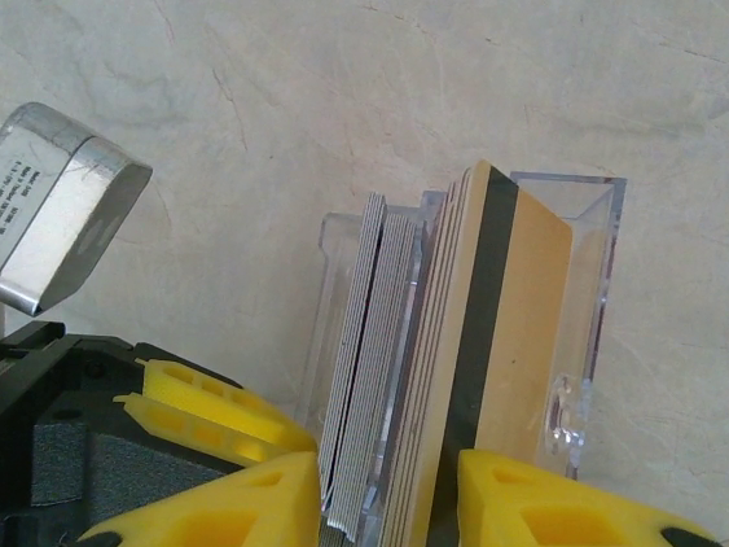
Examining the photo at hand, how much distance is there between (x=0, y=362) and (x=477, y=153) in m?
0.180

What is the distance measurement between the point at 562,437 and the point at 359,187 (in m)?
0.142

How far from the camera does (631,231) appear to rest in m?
0.189

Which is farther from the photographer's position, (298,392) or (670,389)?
(298,392)

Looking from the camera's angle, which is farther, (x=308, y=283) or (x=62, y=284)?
(x=308, y=283)

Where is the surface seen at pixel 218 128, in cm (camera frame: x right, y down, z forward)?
(-7.3, -7.2, 25.9)

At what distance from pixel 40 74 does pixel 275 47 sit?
157 millimetres

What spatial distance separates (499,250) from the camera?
0.104 m

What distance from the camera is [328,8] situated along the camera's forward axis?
248 millimetres

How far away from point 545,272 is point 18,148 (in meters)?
0.115

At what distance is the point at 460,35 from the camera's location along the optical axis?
223 millimetres

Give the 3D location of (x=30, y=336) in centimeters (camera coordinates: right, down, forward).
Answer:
(-10.6, 2.0, 16.3)

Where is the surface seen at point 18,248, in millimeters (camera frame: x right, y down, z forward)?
(-72, -5, 108)

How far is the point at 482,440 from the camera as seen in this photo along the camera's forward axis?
0.102 m

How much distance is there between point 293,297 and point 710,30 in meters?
0.197

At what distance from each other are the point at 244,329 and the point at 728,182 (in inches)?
8.08

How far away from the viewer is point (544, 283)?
0.112m

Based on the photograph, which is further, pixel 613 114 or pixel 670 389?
pixel 613 114

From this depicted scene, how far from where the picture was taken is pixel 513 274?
10.6 centimetres

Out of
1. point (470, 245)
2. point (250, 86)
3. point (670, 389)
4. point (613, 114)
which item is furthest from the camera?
point (250, 86)

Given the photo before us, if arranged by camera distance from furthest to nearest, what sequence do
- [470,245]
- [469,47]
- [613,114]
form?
[469,47] > [613,114] > [470,245]

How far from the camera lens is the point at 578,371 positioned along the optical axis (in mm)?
124

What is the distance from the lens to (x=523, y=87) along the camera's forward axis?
211 millimetres
